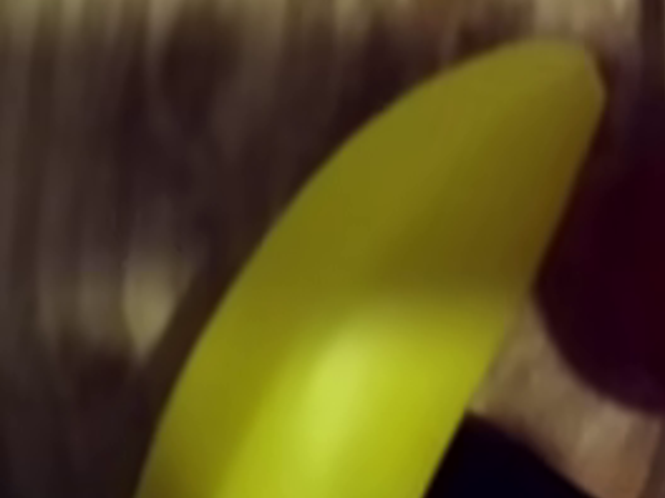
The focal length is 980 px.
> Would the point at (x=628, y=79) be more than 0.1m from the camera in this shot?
yes
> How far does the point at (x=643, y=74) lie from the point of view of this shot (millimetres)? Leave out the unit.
144
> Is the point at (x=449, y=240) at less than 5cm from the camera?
no
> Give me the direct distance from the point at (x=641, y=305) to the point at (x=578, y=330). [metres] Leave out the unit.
0.025
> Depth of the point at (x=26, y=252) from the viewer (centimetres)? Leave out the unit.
13.4
